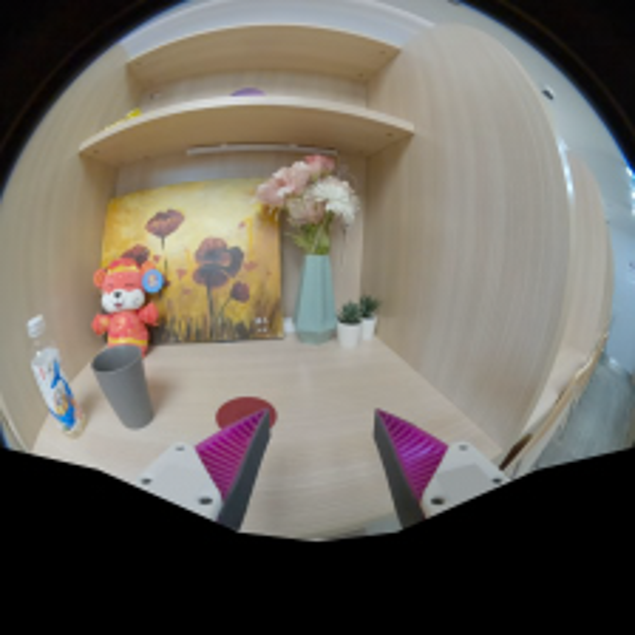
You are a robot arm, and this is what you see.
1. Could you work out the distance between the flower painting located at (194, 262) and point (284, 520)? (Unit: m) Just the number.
0.537
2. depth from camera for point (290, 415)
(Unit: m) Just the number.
0.340
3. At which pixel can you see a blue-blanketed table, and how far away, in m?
no blue-blanketed table in view
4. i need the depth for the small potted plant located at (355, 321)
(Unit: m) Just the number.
0.573
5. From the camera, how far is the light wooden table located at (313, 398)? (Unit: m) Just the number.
0.383
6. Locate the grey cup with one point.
(123, 386)
